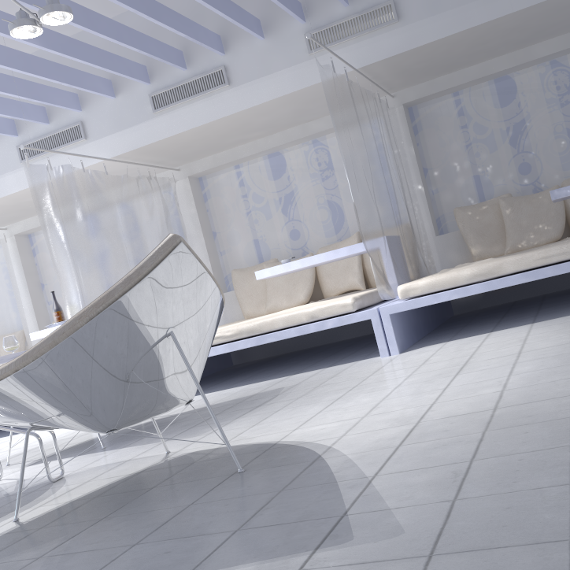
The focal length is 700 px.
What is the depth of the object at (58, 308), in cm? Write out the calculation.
Opposite edges: (53, 291), (60, 322)
Real span: about 27.9 cm
Span in the image = sqrt((60 - 53)^2 + (322 - 291)^2) = 32 px
Depth = focal length * real span / span in the image = 700 * 27.9 / 32 = 610.3 cm
